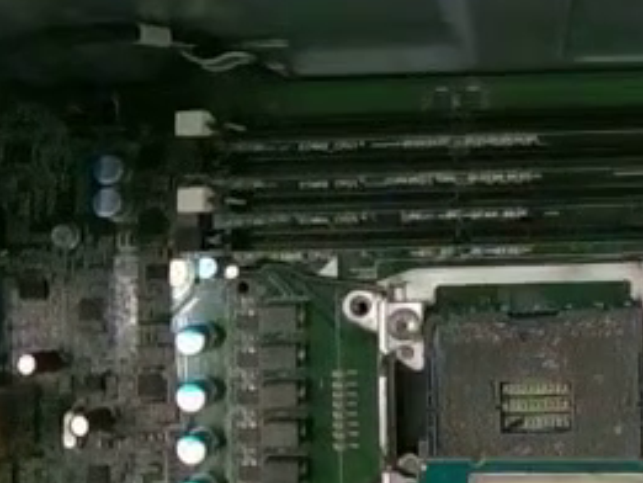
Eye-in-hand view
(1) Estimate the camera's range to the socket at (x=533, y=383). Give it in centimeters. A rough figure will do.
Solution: 26 cm, roughly.
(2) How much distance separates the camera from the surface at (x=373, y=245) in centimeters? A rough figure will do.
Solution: The depth is 27 cm.
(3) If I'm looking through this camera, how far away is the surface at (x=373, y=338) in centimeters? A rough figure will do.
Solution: 27 cm.
